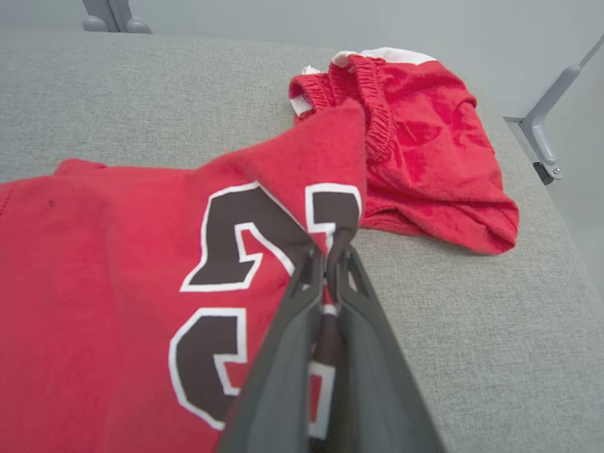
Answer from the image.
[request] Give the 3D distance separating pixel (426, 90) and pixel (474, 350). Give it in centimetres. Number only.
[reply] 20.2
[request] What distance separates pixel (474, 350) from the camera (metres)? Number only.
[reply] 0.184
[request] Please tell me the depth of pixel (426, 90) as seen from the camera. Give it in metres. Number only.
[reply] 0.253
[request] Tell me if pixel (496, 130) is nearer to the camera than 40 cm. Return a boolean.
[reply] true
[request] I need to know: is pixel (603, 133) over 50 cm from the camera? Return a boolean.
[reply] true
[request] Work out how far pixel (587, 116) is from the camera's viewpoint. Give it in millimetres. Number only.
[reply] 963
